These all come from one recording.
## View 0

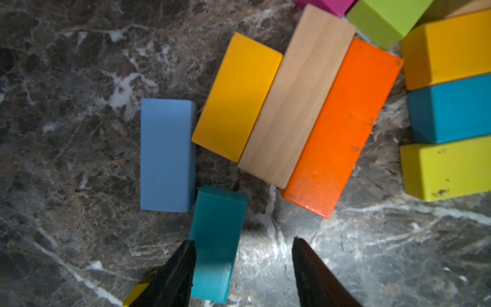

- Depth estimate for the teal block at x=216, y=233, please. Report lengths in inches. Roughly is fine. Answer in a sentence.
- That's 4 inches.
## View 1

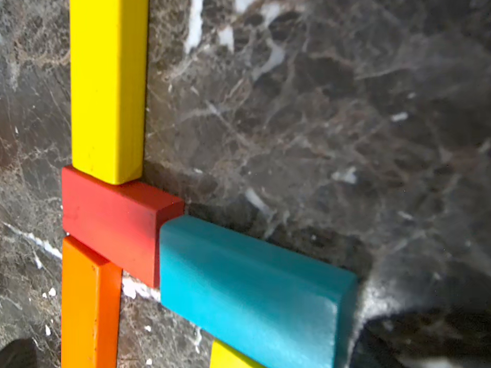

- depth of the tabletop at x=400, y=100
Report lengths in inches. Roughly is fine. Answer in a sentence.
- The tabletop at x=400, y=100 sits about 3 inches away.
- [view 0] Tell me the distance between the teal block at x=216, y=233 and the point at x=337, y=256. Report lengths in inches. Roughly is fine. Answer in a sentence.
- That's roughly 3 inches.
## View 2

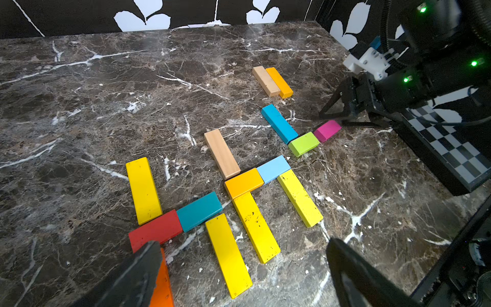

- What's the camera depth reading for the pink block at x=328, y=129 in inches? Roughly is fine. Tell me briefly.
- 14 inches, roughly.
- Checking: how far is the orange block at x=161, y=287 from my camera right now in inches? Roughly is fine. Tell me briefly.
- Estimated at 8 inches.
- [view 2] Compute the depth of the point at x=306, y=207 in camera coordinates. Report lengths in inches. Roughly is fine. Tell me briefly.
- About 11 inches.
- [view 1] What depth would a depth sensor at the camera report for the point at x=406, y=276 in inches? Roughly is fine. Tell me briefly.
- Roughly 4 inches from the viewpoint.
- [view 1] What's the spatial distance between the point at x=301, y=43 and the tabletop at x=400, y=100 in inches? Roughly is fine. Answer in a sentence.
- My estimate is 1 inch.
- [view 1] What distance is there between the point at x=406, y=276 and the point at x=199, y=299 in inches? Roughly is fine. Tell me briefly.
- Roughly 2 inches in a straight line.
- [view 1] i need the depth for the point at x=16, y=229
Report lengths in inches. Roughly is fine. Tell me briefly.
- Roughly 8 inches from the viewpoint.
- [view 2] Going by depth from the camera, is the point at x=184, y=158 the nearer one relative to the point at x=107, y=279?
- no
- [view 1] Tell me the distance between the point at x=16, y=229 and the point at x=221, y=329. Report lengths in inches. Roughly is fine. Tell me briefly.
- About 7 inches, straight-line.
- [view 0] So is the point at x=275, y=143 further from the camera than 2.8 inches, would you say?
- yes
